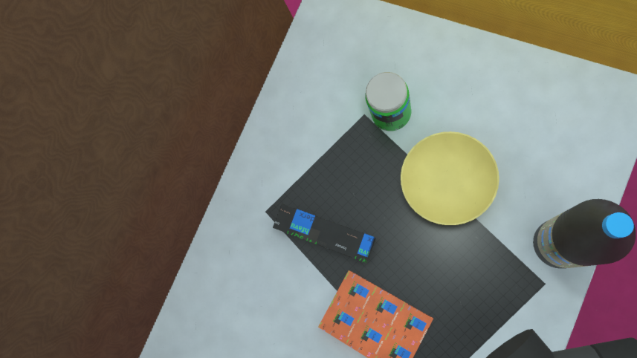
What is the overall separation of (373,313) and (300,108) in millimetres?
436

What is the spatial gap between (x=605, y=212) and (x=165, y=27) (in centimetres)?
76.9

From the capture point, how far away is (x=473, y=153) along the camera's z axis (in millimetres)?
967

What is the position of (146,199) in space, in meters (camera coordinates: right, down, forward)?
(-0.361, 0.043, 1.089)

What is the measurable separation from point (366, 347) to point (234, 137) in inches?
26.02

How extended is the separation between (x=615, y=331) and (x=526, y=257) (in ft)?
2.881

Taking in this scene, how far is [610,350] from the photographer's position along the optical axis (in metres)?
0.532

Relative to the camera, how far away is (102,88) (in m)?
0.852

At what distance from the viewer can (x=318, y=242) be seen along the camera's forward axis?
0.973m

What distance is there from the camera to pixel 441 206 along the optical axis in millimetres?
972

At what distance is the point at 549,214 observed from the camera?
3.065 feet

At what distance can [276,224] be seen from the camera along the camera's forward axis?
0.998 meters

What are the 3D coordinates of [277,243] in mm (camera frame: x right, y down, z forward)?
(-81, 130, 1031)

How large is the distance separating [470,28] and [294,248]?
0.559m

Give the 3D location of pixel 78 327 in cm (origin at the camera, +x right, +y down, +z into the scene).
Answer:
(-48.0, 29.8, 103.6)

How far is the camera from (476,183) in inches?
38.05

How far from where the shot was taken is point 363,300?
961mm

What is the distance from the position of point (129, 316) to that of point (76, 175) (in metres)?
0.464
